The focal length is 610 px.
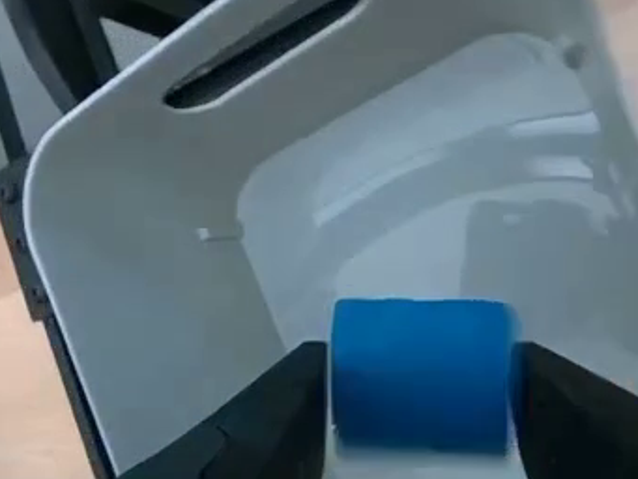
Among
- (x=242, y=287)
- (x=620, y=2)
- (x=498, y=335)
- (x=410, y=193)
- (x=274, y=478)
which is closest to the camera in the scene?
(x=274, y=478)

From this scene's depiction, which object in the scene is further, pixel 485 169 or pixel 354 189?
pixel 354 189

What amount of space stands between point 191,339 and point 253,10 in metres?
0.102

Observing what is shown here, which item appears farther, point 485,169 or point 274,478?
point 485,169

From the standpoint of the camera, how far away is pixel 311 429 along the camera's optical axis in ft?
0.289

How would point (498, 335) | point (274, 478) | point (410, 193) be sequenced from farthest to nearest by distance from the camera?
point (410, 193), point (498, 335), point (274, 478)

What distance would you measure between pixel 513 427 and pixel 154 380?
0.110 metres

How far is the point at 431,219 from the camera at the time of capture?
0.624 ft

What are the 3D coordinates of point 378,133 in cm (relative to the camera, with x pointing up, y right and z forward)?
(3.4, 1.9, 19.5)

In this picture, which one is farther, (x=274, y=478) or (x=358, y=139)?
(x=358, y=139)

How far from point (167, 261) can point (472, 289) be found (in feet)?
0.313

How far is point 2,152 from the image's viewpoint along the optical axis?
1543mm

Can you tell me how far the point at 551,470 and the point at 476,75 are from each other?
5.03 inches

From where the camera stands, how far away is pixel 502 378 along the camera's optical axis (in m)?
0.092

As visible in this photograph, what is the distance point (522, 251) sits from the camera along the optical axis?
17.8 cm

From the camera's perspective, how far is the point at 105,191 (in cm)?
17.3

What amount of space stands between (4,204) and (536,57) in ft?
0.670

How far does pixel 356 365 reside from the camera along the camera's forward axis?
3.78 inches

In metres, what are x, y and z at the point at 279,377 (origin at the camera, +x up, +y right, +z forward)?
(-0.020, -0.006, 0.089)

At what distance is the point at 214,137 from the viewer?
0.184m

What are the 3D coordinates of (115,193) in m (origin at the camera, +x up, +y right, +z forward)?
(0.013, -0.057, 0.175)

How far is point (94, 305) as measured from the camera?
0.166 meters

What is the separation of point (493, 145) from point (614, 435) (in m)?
0.126
